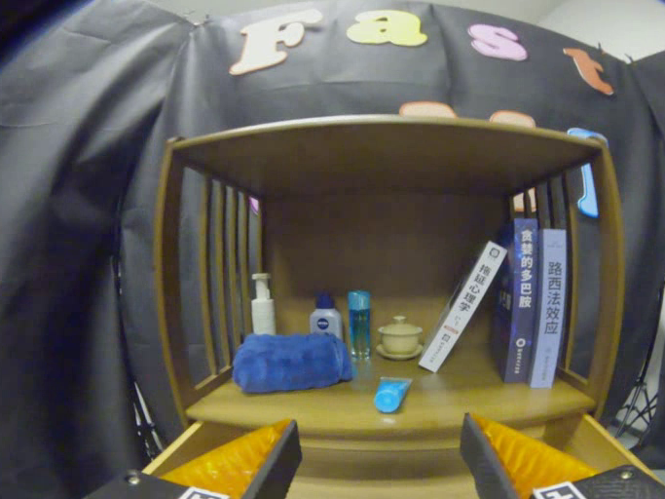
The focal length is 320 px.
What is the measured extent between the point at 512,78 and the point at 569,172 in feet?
1.947

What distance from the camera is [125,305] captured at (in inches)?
25.80

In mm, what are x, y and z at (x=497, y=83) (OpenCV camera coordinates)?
(433, -584, 716)

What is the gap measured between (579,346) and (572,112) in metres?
0.815

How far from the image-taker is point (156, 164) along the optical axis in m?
0.723

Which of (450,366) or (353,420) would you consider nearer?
(353,420)

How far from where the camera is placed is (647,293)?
611mm

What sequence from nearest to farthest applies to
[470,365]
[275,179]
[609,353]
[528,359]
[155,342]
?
[609,353], [528,359], [470,365], [275,179], [155,342]

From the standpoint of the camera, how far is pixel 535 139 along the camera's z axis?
32.0 centimetres

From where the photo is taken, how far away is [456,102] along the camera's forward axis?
2.351 ft

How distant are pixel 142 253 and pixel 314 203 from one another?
44.0 centimetres

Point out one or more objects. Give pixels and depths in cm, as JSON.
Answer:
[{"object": "countertop", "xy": [454, 403], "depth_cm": 33.2}, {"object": "blue tube", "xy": [391, 393], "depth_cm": 33.1}]

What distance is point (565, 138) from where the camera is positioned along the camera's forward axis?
0.297 meters

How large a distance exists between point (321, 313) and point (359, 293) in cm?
9.2

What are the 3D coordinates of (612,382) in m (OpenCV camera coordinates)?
(0.894, 0.452, 0.635)

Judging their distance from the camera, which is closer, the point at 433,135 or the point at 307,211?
the point at 433,135

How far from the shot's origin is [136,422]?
0.569m

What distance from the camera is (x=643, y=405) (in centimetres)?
63.9
